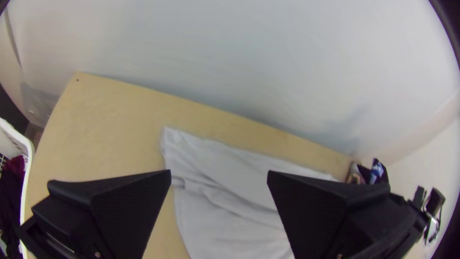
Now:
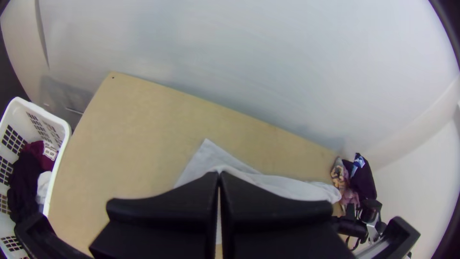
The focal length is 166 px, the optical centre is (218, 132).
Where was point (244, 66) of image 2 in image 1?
[244, 53]
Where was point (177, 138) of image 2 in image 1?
[153, 158]
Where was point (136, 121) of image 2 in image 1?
[101, 136]
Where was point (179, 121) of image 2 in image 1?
[157, 133]
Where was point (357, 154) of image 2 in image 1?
[375, 160]
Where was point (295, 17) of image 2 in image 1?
out of view
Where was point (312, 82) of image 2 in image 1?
[333, 76]
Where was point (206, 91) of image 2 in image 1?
[194, 90]
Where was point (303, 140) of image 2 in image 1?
[317, 146]
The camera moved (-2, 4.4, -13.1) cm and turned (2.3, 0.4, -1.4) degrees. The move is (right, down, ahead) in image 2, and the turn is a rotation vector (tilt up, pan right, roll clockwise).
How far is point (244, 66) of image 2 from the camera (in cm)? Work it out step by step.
In image 1: (244, 53)
Lens distortion: too large to triangulate
Depth by eye ~ 43.0 cm
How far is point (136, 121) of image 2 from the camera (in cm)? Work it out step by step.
In image 1: (101, 136)
Lens distortion: too large to triangulate
Depth by eye ~ 40.0 cm
